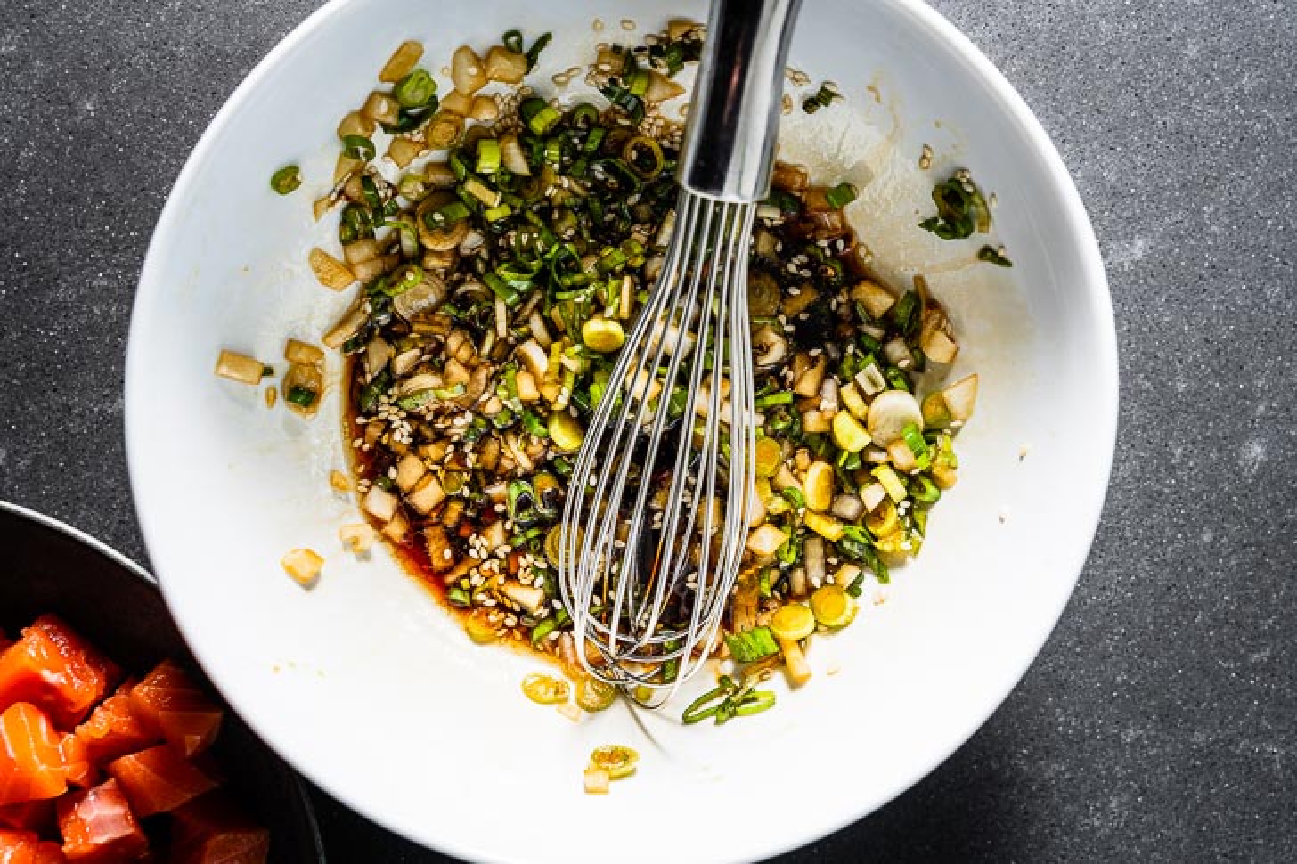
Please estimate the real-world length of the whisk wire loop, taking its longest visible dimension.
about 105 mm

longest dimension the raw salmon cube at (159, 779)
about 24 mm

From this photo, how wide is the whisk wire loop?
about 37 mm

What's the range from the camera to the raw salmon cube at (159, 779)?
about 386 mm

